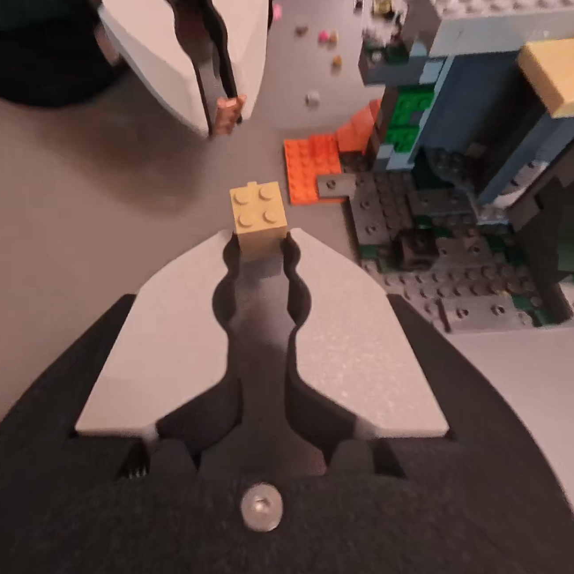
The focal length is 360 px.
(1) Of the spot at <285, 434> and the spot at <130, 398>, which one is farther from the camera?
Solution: The spot at <285, 434>
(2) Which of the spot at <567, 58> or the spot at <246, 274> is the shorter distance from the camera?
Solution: The spot at <567, 58>
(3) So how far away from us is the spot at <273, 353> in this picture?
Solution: 169 millimetres
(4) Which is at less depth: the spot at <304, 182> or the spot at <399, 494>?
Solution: The spot at <399, 494>
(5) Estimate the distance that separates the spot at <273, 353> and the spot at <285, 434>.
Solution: 34 millimetres
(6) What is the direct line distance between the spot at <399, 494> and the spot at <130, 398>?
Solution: 49 millimetres
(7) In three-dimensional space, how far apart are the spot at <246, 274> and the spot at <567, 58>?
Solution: 151 millimetres
